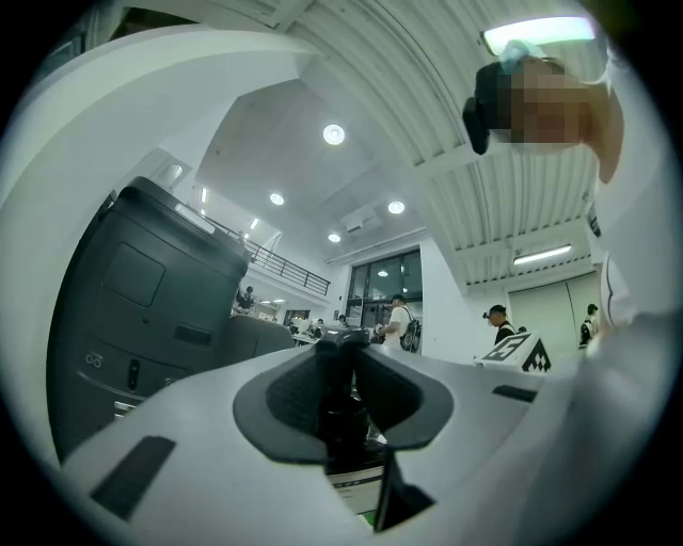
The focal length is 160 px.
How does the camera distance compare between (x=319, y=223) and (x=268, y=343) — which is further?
(x=319, y=223)

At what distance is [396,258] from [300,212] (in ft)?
13.589

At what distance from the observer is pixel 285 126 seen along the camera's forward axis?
10.420 feet

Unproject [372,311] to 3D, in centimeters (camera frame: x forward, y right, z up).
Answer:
(605.8, 133.5, -171.0)

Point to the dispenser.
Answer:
[344,421]

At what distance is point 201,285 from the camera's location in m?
0.394

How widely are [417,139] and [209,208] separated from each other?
248.76 inches

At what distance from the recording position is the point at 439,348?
366.7cm

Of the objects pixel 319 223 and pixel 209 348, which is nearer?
pixel 209 348

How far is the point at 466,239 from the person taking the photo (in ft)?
7.658

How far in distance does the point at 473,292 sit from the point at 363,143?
4873 mm

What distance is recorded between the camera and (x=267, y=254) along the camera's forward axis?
20.044ft

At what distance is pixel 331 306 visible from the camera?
7.228 metres

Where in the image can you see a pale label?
(352, 486)

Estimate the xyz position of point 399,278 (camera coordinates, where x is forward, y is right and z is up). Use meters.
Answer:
(5.776, 2.278, -0.402)

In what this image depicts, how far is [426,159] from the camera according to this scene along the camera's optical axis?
1.395m

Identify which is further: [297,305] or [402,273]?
[297,305]

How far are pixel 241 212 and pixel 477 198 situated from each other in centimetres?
673.7

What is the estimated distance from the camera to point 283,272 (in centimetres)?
639.9
